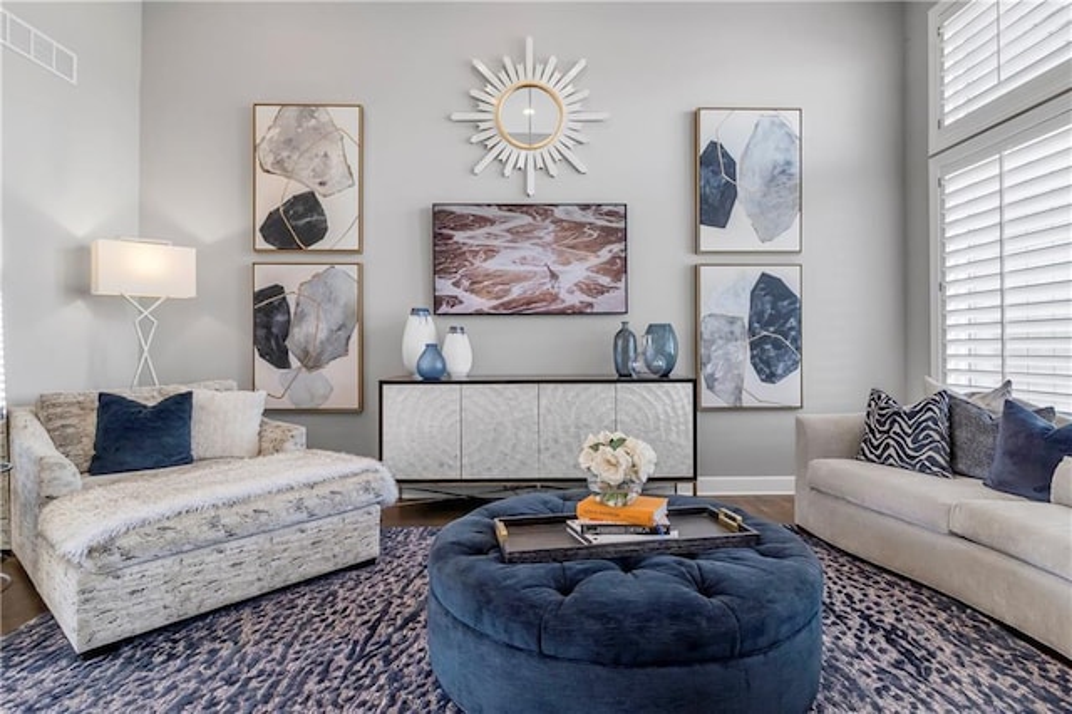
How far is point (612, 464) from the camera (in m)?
1.745
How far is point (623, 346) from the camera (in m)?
3.537
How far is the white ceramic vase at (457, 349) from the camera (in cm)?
357.4
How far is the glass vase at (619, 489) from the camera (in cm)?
176.0
